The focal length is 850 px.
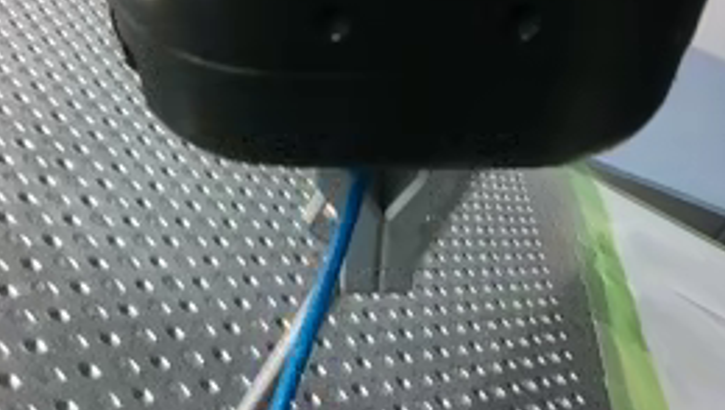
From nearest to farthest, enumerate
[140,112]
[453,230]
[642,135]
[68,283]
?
[68,283] → [140,112] → [453,230] → [642,135]

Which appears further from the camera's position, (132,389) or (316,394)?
(316,394)

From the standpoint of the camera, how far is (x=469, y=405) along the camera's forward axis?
38.4 centimetres

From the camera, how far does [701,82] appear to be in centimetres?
123.0

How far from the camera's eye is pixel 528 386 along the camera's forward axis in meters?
0.430

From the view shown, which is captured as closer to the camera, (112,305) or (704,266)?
(112,305)

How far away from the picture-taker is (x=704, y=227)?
92.0 cm

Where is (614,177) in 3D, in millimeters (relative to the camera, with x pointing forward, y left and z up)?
(894, -260, 29)

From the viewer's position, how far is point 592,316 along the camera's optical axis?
542 mm

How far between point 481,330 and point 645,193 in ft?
1.668

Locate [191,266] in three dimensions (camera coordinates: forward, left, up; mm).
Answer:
(368, 75, -27)

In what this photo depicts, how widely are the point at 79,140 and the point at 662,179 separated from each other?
26.33 inches

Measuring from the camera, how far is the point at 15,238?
32.3cm

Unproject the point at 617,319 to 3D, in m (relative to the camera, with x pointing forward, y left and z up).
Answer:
(0.557, -0.165, -0.074)

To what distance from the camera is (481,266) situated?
0.523 m

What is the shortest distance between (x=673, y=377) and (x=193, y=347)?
1.092 ft

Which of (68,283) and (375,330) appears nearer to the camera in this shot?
(68,283)

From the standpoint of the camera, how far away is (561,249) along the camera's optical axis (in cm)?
61.8

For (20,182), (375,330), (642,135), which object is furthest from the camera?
(642,135)

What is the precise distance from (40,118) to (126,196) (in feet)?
0.212

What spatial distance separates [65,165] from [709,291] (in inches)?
21.83

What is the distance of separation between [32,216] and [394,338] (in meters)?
0.172

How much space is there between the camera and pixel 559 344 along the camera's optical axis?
0.485 m
